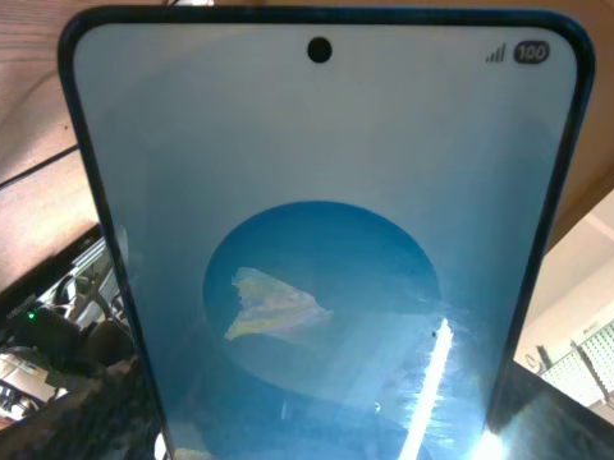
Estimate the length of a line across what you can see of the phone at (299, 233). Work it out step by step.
True span ≈ 8.0 cm
Opposite edges: (103, 231), (547, 236)
Span in the image = √((547 - 103)² + (236 - 231)²) = 444 px
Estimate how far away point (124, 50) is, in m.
0.062
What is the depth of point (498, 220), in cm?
7.3
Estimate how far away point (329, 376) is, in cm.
8.8
